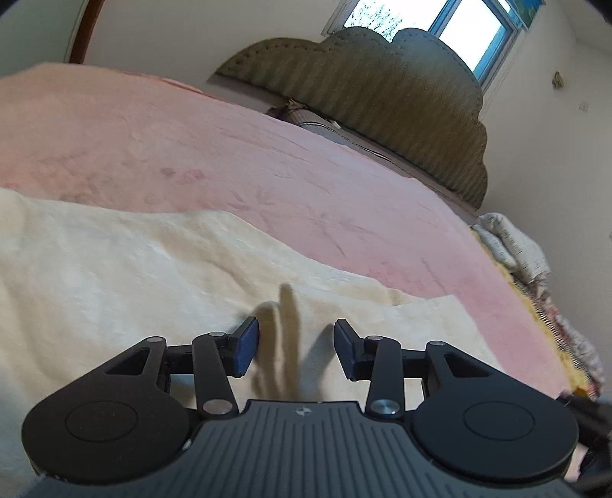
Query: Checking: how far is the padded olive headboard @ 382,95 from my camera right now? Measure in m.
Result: 1.293
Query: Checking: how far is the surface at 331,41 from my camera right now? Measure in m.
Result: 1.060
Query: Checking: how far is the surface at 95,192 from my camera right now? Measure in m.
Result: 0.174
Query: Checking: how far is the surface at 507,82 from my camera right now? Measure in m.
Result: 1.340
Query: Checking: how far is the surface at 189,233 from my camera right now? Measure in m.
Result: 0.182
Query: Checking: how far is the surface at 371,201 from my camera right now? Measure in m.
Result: 0.460
